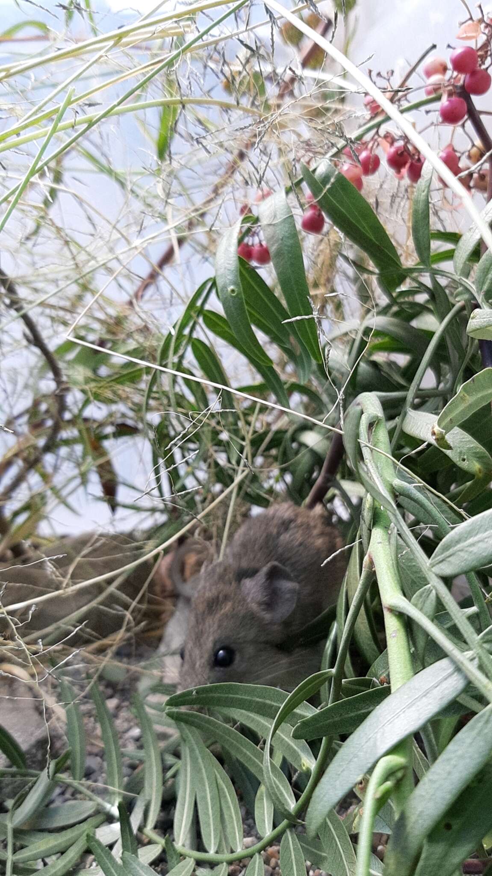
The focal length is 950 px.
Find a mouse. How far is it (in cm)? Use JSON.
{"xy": [263, 599], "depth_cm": 29.9}
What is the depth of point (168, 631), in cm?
32.4
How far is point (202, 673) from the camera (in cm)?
29.0
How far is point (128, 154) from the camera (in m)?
0.319
